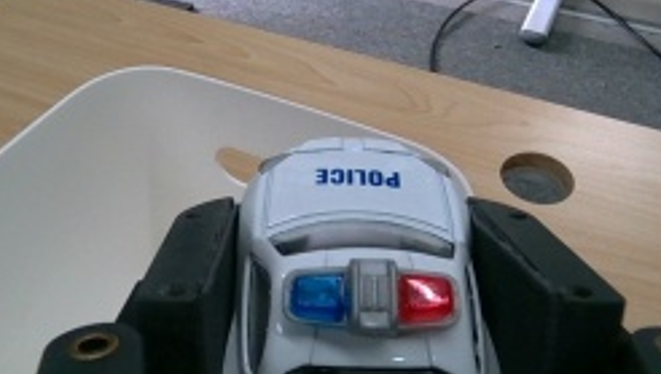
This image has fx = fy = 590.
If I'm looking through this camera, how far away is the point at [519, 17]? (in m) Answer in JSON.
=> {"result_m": 1.694}
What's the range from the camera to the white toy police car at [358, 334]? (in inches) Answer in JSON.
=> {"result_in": 3.1}
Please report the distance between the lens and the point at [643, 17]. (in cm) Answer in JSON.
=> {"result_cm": 167.5}
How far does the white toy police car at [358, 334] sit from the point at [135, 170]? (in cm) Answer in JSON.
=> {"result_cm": 24.1}
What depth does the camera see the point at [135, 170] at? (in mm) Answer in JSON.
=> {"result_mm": 295}
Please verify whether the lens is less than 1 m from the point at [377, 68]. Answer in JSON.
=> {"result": true}
